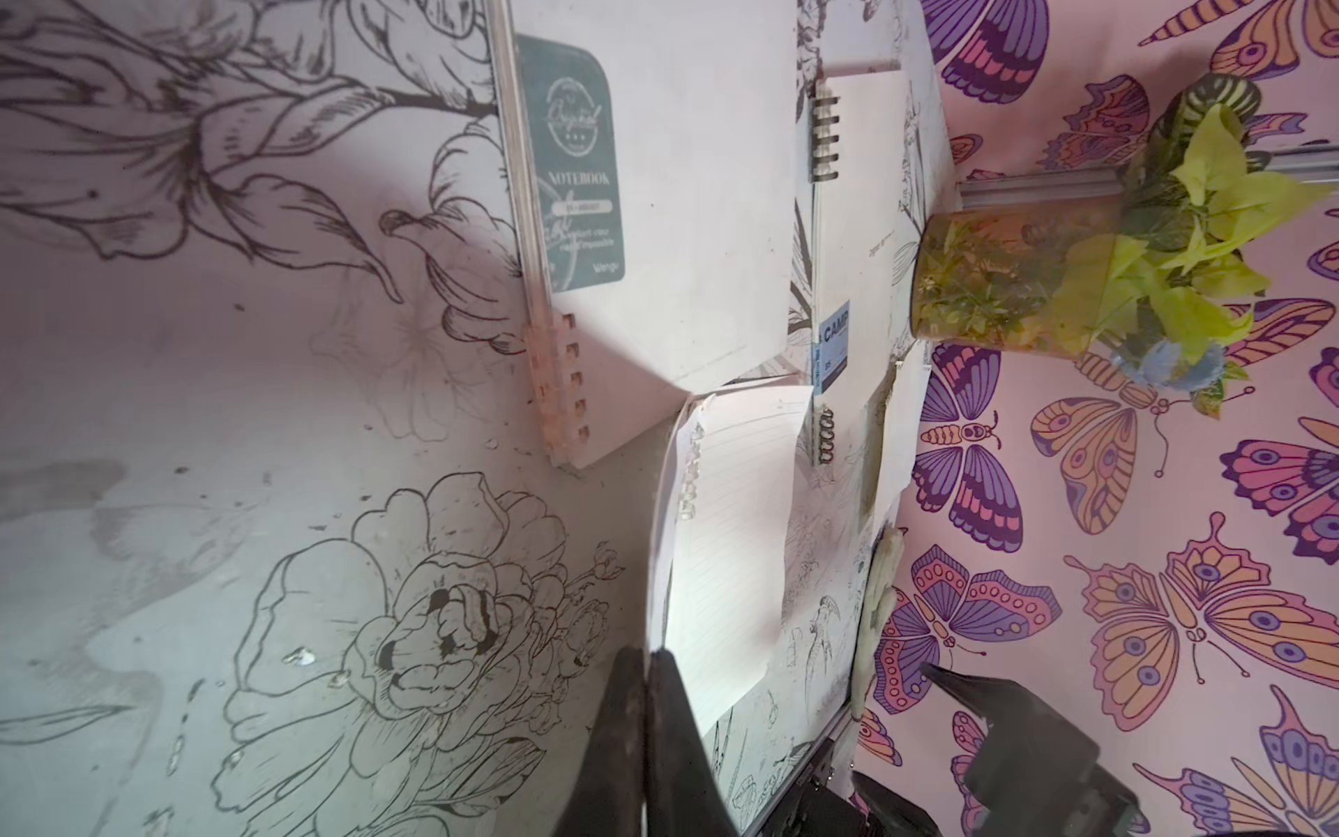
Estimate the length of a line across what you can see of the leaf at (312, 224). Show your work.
Actual size: about 1.7 cm
Opposite edges: (299, 268), (323, 193)
Apparent size = sqrt((323 - 299)^2 + (268 - 193)^2) = 79 px
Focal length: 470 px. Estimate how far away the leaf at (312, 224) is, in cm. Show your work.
Distance from the camera = focal length * actual size / apparent size = 470 * 1.7 / 79 = 10.1 cm
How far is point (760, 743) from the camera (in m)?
0.41
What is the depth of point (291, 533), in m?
0.12
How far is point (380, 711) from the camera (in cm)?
14.0
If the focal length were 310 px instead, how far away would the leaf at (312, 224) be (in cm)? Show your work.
Distance from the camera = focal length * actual size / apparent size = 310 * 1.7 / 79 = 6.7 cm
